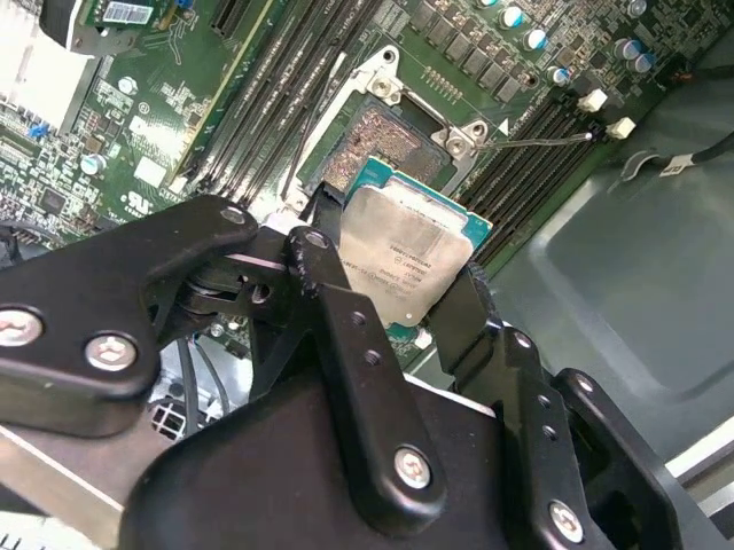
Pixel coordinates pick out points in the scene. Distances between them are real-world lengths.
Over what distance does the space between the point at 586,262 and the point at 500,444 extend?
0.151 metres

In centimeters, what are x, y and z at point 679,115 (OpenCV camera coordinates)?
(14.5, -7.2, 20.7)

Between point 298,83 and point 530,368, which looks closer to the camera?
point 530,368

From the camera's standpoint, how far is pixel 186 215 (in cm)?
10.0

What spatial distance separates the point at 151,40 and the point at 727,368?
0.253 metres

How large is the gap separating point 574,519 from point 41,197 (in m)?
0.277

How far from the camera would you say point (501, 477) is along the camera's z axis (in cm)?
7.9

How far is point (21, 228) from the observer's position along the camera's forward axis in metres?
0.247

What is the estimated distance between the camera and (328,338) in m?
0.082

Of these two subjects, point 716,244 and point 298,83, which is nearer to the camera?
point 716,244

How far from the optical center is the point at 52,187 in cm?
23.7

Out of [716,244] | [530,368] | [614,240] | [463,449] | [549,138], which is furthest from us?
[549,138]

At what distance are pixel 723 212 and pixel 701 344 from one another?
0.187 ft

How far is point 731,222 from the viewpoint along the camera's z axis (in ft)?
0.517

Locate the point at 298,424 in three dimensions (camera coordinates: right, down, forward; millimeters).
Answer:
(-10, 24, 70)

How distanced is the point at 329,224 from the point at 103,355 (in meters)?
0.082

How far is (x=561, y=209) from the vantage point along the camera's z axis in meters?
0.246

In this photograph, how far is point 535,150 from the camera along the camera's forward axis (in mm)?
229

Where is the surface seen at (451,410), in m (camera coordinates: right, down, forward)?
(0.016, 0.027, 0.087)

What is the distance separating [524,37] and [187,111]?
0.163 meters

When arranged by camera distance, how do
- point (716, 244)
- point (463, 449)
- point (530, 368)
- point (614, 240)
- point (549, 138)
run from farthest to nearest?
1. point (549, 138)
2. point (614, 240)
3. point (716, 244)
4. point (530, 368)
5. point (463, 449)

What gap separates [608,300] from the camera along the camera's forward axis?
185 mm

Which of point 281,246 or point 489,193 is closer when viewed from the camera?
point 281,246
